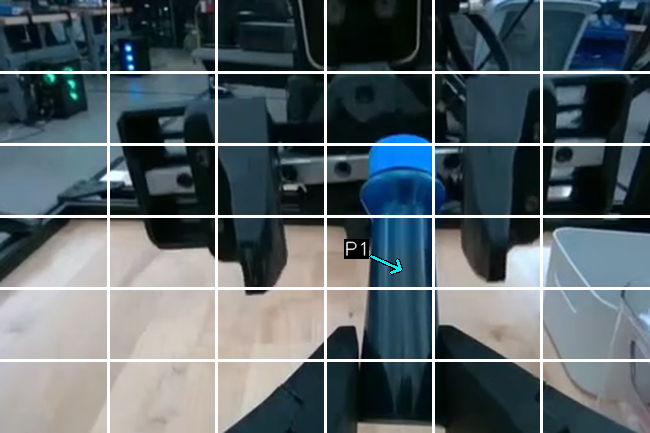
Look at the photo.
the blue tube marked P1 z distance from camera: 10 centimeters.
